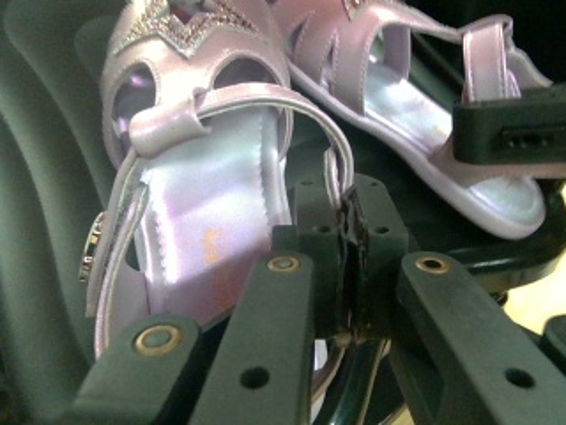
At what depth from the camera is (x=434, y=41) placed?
0.782 feet

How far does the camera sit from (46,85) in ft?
0.542

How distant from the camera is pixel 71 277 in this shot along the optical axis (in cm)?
13.5

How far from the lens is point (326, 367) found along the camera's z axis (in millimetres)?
102

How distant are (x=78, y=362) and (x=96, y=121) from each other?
0.094 metres

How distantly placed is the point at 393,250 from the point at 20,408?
0.370ft

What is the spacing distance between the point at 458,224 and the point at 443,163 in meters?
0.031

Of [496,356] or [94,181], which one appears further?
[94,181]

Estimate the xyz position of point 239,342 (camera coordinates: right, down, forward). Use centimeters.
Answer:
(-0.6, 1.9, 5.8)

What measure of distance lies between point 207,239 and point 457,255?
11.4 cm

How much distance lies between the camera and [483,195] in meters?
0.174

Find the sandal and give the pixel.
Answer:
(193, 197)

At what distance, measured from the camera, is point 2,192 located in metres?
0.142

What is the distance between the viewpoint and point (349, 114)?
0.593ft

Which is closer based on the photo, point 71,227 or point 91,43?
point 71,227

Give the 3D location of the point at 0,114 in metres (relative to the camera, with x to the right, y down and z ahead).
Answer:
(-0.109, -0.038, 0.156)

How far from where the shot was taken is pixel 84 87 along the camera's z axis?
169mm

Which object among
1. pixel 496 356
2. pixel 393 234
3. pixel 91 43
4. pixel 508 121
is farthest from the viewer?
pixel 91 43
